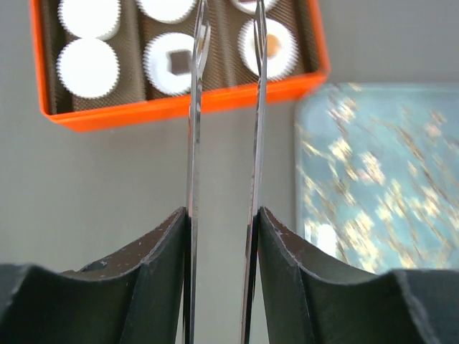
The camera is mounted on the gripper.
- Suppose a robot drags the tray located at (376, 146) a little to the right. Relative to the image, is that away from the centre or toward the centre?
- Away from the centre
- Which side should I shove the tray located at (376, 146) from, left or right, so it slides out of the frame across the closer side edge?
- Left
